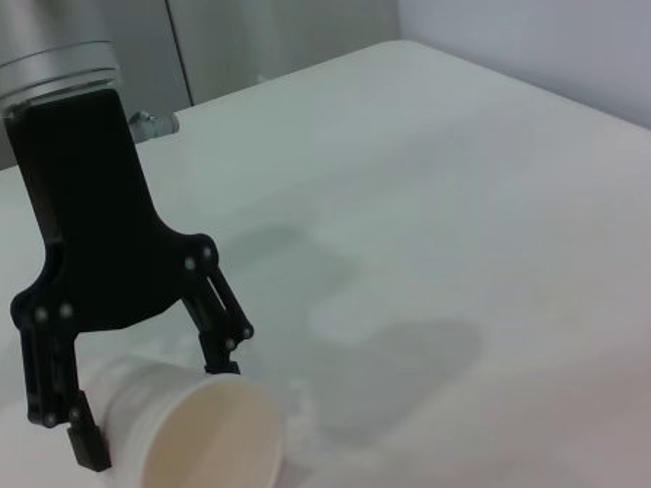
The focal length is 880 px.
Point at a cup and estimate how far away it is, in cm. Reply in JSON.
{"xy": [195, 440], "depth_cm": 34.0}
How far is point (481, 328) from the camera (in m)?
0.458
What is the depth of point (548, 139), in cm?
62.0
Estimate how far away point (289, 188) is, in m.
0.628
